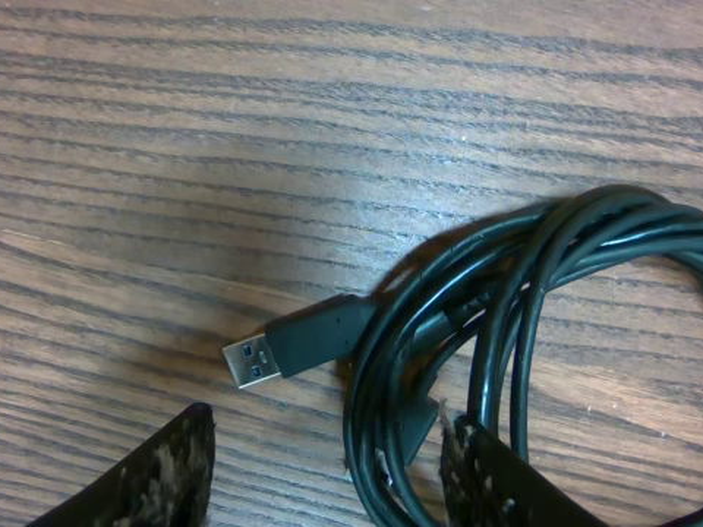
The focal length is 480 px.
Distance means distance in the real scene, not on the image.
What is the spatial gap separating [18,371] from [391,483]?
103 mm

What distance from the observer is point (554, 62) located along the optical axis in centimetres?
13.9

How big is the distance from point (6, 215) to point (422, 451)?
129mm

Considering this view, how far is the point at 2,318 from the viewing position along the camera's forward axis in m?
0.121

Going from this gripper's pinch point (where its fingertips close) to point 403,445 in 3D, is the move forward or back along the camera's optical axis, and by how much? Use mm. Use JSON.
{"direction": "forward", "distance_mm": 27}

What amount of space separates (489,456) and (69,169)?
0.121m

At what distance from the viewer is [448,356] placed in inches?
4.97

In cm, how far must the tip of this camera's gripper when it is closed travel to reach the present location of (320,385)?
3.6

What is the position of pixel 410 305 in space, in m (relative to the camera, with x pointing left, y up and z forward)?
(-0.015, -0.010, 0.121)

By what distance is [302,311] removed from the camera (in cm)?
12.6

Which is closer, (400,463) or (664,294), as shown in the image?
(400,463)

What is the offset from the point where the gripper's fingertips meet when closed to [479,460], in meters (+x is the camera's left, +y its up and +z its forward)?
(-0.024, 0.004, -0.021)

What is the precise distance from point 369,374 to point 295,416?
2.6 cm

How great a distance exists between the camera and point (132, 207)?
0.410ft

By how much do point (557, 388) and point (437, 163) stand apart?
0.073 meters

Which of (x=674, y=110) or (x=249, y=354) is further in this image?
(x=674, y=110)

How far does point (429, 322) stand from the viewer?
122mm

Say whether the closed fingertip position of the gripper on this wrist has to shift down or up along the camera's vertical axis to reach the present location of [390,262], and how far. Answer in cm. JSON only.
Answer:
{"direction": "up", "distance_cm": 3.4}

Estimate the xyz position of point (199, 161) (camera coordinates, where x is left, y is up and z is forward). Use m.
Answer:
(0.041, 0.027, 0.127)

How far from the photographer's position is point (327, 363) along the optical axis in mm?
131

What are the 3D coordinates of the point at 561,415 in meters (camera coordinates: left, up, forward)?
(-0.060, -0.044, 0.138)

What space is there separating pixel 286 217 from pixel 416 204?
0.036m

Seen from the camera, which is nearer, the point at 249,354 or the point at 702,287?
the point at 249,354

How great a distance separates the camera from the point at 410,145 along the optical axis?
134 millimetres

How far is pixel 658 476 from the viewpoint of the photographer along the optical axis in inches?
5.58
